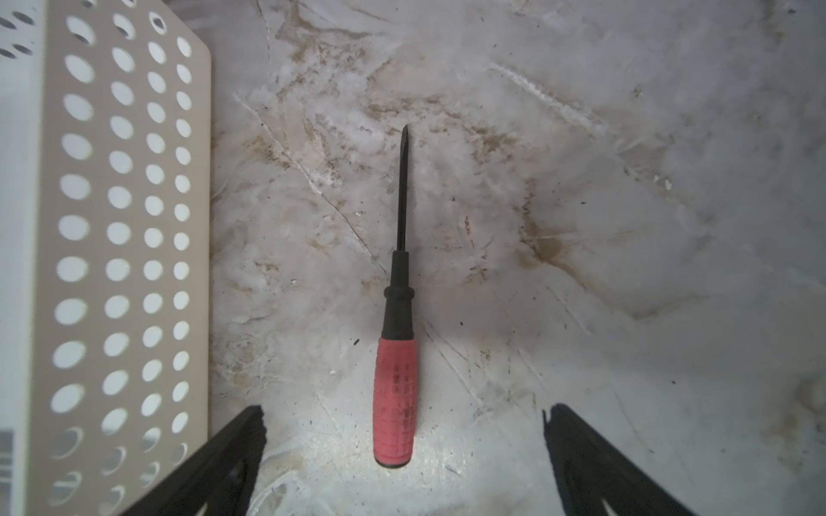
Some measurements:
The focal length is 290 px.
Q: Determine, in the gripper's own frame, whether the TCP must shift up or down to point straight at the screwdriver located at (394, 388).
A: Down
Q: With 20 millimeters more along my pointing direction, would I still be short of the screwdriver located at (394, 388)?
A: Yep
